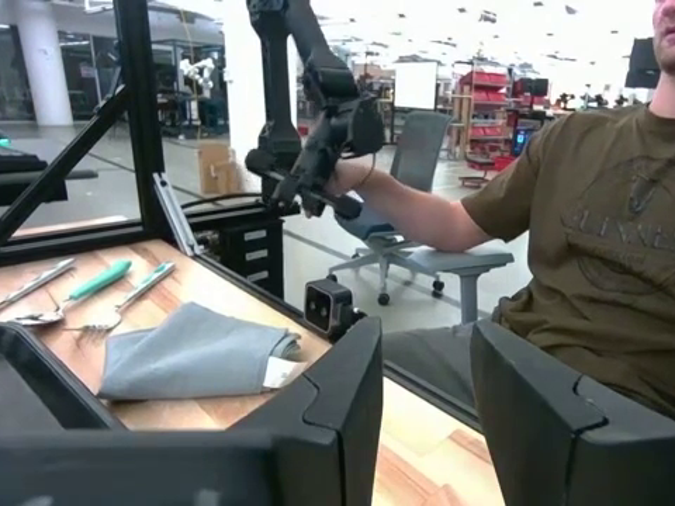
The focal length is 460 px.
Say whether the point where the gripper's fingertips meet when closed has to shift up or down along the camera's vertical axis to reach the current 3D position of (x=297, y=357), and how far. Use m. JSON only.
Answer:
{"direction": "down", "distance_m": 0.085}

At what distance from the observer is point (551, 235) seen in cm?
60.4

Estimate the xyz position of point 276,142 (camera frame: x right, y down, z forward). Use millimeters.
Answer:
(-101, -187, 788)

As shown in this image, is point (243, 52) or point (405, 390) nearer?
point (405, 390)

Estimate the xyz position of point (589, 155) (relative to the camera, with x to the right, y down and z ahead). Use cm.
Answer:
(33.7, -13.1, 57.5)

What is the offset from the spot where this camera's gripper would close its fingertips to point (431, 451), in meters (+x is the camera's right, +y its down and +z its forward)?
(0.048, 0.129, 0.226)

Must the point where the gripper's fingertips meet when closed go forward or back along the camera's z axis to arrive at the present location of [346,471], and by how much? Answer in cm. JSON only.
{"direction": "back", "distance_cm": 5.0}

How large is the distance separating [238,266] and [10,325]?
1.424 feet

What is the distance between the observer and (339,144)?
1.826 ft

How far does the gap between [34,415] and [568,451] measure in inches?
16.85

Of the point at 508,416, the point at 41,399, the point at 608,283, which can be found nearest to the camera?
the point at 508,416

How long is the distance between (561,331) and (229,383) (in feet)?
1.405

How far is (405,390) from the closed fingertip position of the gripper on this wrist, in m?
0.317

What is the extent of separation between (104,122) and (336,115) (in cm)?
37.8

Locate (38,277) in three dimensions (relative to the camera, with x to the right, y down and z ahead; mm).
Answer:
(-377, 31, 617)

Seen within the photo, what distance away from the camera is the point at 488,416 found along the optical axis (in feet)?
0.289

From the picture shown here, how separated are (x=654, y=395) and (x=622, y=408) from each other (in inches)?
23.62

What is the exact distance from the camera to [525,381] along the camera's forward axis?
0.070m

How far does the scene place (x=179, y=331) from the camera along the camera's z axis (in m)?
0.443

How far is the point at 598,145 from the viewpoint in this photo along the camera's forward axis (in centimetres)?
57.0

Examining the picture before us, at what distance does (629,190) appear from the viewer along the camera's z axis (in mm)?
532

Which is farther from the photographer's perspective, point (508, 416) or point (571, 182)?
point (571, 182)

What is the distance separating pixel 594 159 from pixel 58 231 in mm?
789

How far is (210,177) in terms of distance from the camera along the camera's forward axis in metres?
3.591

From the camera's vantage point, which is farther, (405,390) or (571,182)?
(571,182)

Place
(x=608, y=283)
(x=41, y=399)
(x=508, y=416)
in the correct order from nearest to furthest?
(x=508, y=416), (x=41, y=399), (x=608, y=283)

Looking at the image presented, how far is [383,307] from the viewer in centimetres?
209.5
